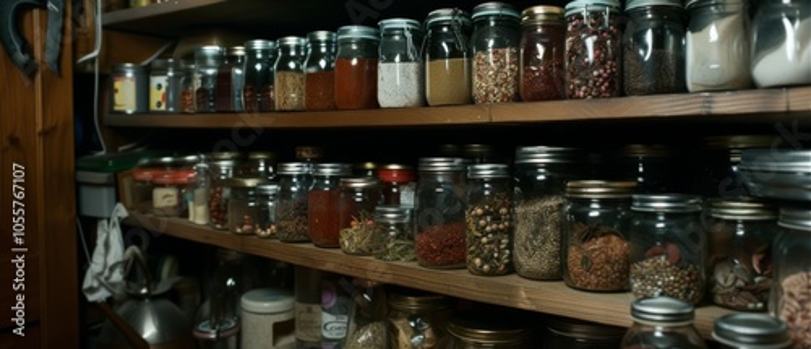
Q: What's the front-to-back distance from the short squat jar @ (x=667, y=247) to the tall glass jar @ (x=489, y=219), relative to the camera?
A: 14.7 cm behind.
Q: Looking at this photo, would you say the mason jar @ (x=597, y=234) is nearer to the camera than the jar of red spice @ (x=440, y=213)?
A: Yes.
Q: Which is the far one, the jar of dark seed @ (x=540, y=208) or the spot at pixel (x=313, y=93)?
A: My answer is the spot at pixel (x=313, y=93).
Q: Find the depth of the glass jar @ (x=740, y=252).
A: 94.6 cm from the camera.
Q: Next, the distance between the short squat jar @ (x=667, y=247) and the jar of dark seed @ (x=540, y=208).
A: Estimated: 18.4 cm.
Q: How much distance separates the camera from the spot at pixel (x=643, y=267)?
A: Depth: 96.9 cm.
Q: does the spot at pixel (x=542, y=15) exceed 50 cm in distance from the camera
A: Yes.
